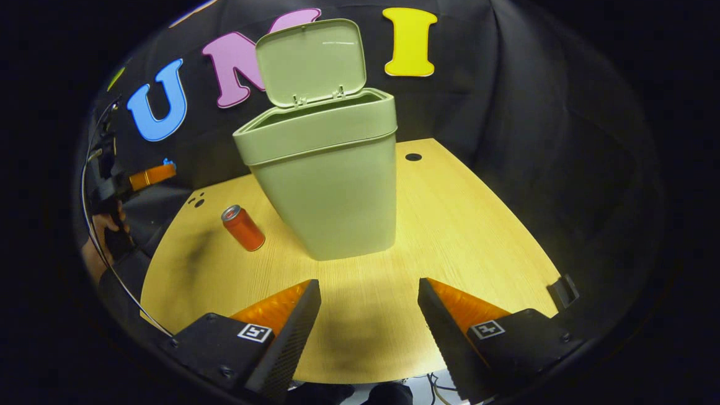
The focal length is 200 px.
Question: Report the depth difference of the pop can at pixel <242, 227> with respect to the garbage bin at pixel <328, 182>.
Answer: 5.0 inches

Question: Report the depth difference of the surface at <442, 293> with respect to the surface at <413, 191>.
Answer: -14.5 inches

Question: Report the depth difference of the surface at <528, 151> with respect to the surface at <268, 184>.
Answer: 10.2 inches

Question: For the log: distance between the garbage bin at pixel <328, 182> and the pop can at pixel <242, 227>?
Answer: 10.4 inches

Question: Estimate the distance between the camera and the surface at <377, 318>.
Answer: 10.4 inches

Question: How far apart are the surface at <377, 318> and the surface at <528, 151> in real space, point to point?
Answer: 29.1 inches

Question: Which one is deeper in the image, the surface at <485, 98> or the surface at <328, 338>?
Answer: the surface at <485, 98>

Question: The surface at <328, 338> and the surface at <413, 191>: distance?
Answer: 16.0 inches

